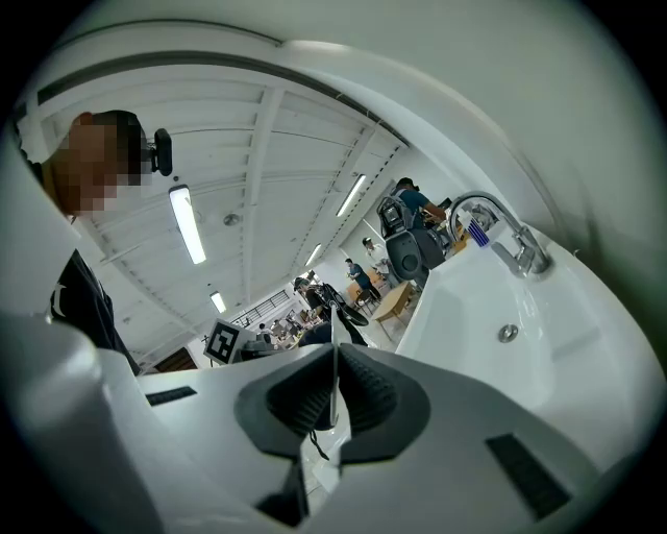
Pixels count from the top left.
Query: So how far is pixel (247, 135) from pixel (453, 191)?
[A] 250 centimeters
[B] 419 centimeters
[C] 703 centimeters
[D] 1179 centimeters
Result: B
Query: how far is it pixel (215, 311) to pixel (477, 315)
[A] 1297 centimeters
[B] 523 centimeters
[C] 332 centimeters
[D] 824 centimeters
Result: B
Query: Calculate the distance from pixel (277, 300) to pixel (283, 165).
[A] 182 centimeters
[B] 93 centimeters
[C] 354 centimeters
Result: C
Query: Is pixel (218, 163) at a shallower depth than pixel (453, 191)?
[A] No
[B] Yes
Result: B
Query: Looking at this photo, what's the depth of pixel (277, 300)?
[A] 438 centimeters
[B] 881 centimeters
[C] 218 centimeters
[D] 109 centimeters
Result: A
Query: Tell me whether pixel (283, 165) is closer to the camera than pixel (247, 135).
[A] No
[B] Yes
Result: A
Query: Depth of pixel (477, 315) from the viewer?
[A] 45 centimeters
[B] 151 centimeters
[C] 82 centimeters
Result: A
